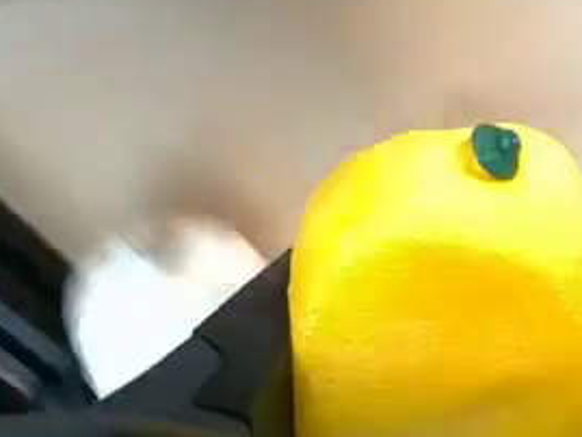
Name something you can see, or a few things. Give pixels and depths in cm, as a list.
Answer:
- yellow lemon (464, 284): 7.1 cm

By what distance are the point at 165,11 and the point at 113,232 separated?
6.8 cm

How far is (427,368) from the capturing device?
0.07 metres

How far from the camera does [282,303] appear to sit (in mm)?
85

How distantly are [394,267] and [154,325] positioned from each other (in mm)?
93

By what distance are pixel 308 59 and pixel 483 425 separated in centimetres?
9.0

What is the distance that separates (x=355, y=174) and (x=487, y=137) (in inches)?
0.65

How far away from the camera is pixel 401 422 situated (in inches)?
2.97

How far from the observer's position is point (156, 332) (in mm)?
155

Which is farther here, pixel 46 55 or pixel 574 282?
pixel 46 55

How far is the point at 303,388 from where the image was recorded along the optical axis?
3.09 inches

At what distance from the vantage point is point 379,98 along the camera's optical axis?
0.484 feet

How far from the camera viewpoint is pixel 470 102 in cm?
14.6

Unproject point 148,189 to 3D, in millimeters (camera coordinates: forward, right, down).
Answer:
(174, -34, -7)

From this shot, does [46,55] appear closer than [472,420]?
No

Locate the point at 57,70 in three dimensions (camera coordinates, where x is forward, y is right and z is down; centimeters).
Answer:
(15.3, -4.9, -3.2)

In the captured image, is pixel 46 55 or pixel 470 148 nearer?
pixel 470 148

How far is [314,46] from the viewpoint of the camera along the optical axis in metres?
0.14
